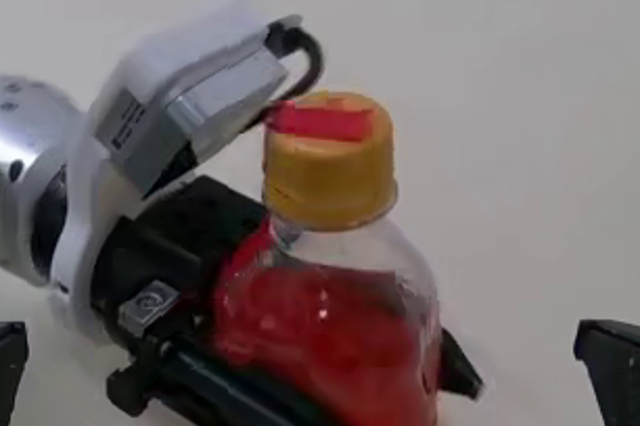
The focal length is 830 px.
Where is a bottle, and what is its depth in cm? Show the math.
Position in the image: (331, 370)
Opposite edges: (219, 349), (439, 322)
Size in the image = √((439 - 219)² + (349 - 322)²) = 222 px
Physical size ≈ 5.9 cm
Depth = focal length × physical size / size in the image = 830 × 5.9 / 222 = 22.1 cm
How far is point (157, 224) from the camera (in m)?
0.240
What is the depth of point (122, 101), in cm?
20.1
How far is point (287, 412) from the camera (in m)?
0.216
